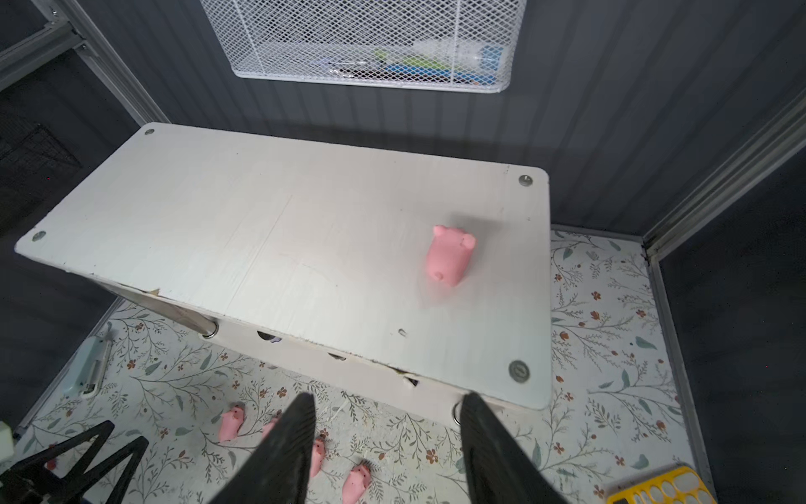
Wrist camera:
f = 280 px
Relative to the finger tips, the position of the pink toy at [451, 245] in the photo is higher.
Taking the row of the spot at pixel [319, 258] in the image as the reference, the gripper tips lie below it.
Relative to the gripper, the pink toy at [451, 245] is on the right.
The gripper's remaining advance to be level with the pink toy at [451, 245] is 5 in.
